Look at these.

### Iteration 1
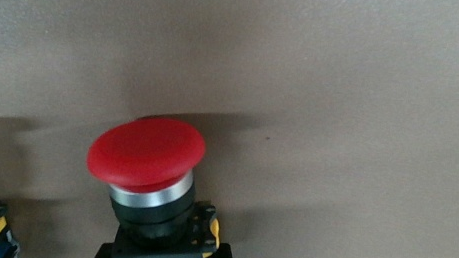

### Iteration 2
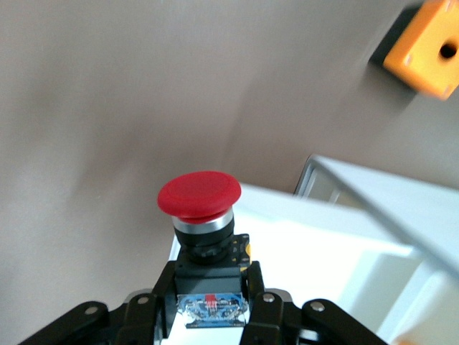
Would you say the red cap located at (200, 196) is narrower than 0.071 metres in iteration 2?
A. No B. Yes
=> B.
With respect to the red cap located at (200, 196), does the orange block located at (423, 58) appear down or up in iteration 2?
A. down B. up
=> B.
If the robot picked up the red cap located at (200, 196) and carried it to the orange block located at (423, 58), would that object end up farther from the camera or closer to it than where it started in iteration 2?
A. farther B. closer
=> A.
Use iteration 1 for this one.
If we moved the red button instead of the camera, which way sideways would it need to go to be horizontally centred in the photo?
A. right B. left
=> A.
